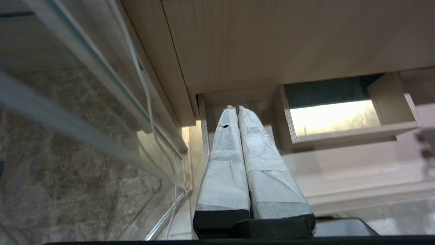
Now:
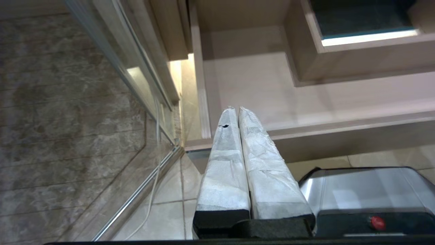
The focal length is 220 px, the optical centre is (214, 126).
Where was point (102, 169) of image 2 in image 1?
[127, 207]
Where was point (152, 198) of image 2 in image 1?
[168, 230]
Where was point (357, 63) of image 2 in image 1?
[323, 141]
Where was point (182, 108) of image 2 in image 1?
[190, 155]
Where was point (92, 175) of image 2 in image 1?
[119, 212]
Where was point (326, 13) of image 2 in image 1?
[306, 85]
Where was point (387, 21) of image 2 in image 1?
[353, 94]
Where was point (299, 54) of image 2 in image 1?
[281, 131]
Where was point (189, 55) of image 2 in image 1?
[197, 121]
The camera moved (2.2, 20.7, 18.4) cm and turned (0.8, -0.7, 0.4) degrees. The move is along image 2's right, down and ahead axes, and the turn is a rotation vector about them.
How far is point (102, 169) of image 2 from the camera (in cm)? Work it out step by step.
Match in image 1: (127, 207)
Lens distortion: small
Without the rotation = (127, 207) rotated by (-0.8, 0.7, -0.4) degrees = (130, 211)
Disparity in y = 211 − 169 = 42 px
Pixels from centre = 211 − 126 = 85 px
Depth = (focal length × move down − pixels from centre × move ahead) / disparity = (220 × 20.7 − 85 × 18.4) / 42 = (4554 − 1564) / 42 = 2990 / 42 = 71.2 cm
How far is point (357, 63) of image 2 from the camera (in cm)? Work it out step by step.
Match in image 1: (323, 141)
Lens distortion: small
Without the rotation = (323, 141) rotated by (-0.8, 0.7, -0.4) degrees = (327, 143)
Disparity in y = 143 − 63 = 80 px
Pixels from centre = 143 − 126 = 17 px
Depth = (focal length × move down − pixels from centre × move ahead) / disparity = (220 × 20.7 − 17 × 18.4) / 80 = (4554 − 312.8) / 80 = 4241.2 / 80 = 53.0 cm
